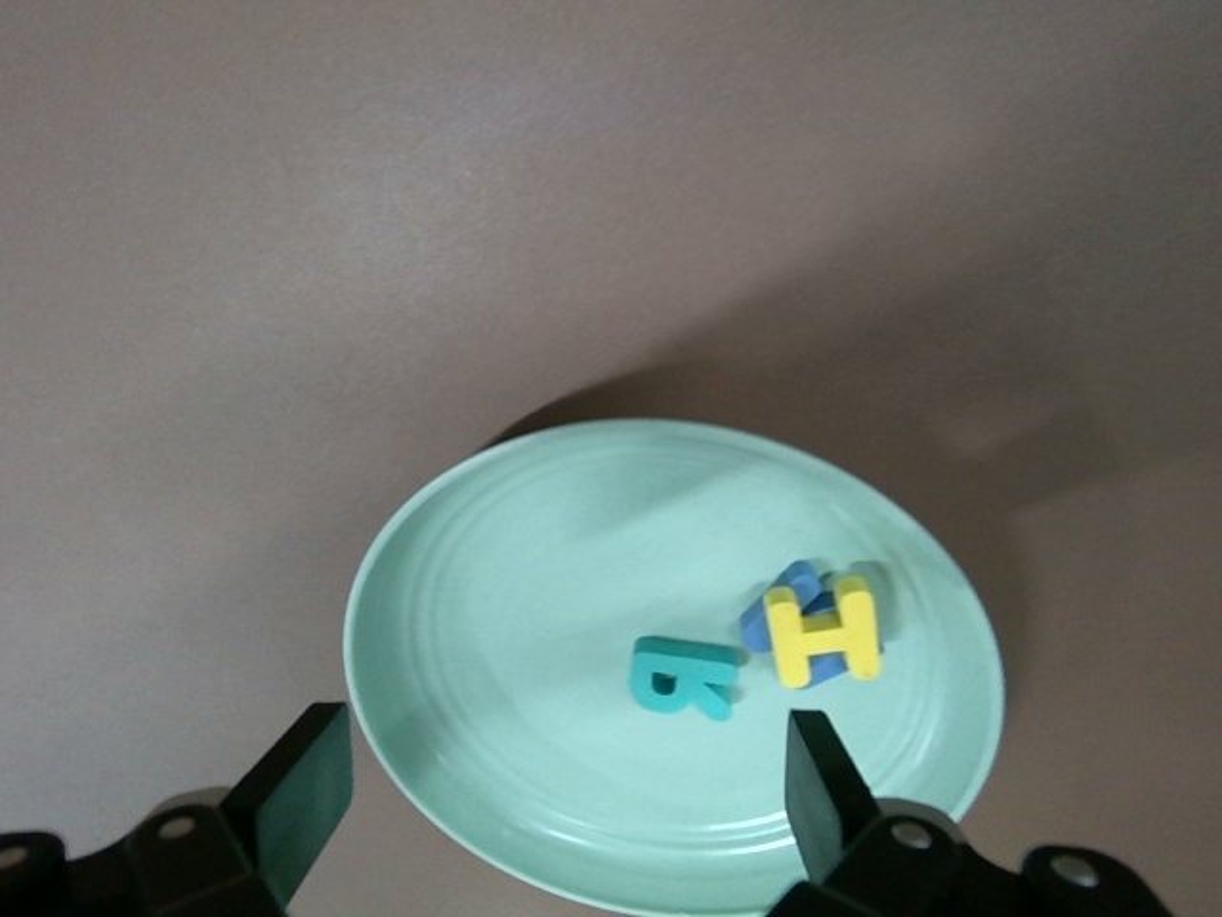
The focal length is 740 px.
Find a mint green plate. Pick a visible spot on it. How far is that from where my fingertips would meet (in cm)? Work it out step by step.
Where the fingertips would meet: at (570, 746), depth ≈ 16.4 cm
Mint green plate: at (506, 591), depth ≈ 24.2 cm
Forward = object depth − fingertip depth = 24.2 − 16.4 = 7.8 cm
Right of the fingertips ≈ -2.6 cm
Down from the fingertips ≈ -2.1 cm
Distance = √(forward² + right² + down²) = √(7.8² + (-2.6)² + (-2.1)²) = 8.5 cm
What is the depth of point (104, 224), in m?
0.21
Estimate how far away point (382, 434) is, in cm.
22.8
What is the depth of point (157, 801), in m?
0.33
